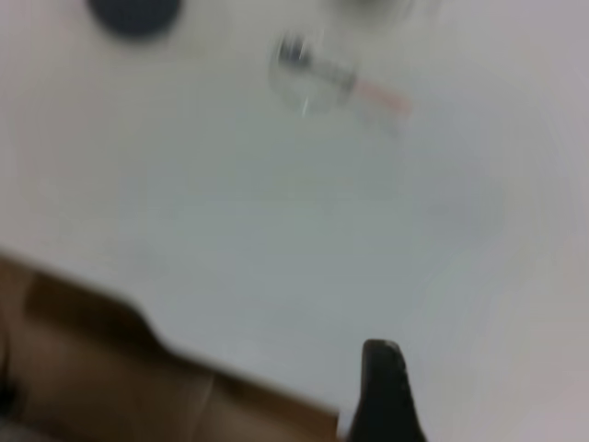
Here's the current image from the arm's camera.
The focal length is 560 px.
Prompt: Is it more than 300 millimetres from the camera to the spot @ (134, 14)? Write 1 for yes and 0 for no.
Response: 1

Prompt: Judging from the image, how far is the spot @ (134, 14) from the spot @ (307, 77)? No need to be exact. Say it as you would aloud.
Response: One hundred seventy-five millimetres

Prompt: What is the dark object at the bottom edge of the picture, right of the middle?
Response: Probably a gripper finger

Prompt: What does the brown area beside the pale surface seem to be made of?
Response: It looks like it could be wood or cardboard, but the blur makes it hard to be sure.

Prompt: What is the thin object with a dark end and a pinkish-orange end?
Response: A blurry small stick-like tool

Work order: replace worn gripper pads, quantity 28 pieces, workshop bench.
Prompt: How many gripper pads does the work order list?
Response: 28 pieces

